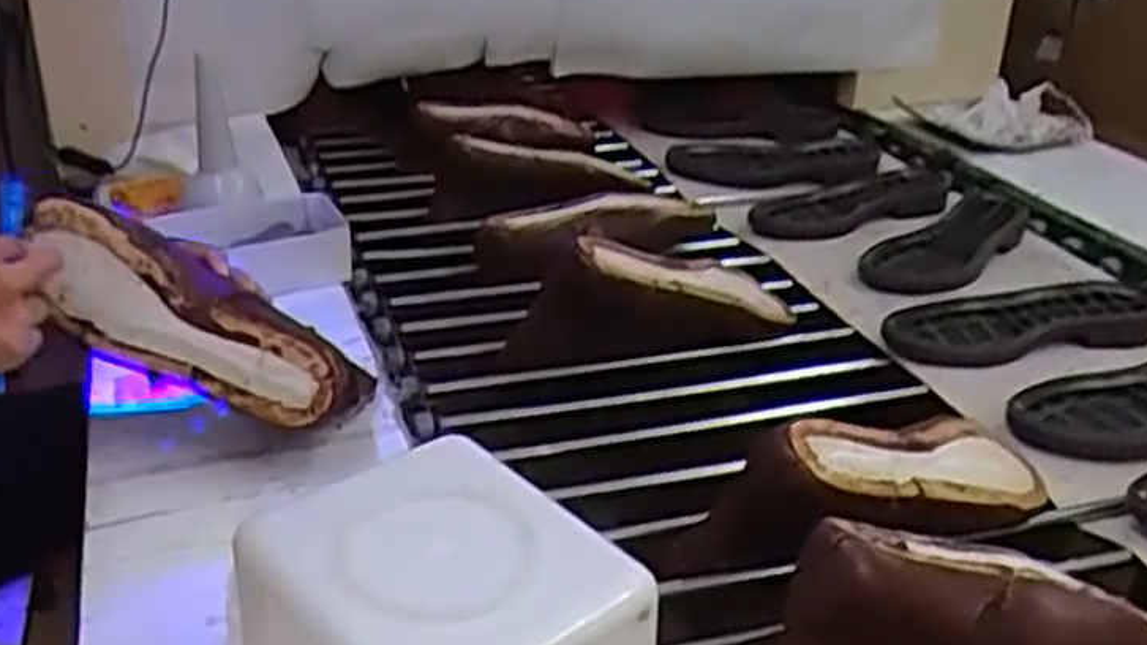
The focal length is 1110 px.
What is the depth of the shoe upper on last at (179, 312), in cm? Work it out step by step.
Opposite edges: (29, 236), (376, 380)
Actual span ≈ 26.9 cm
Span in the image = sqrt((376 - 29)^2 + (380 - 236)^2) = 376 px
Distance = focal length * actual span / span in the image = 1110 * 26.9 / 376 = 79.4 cm
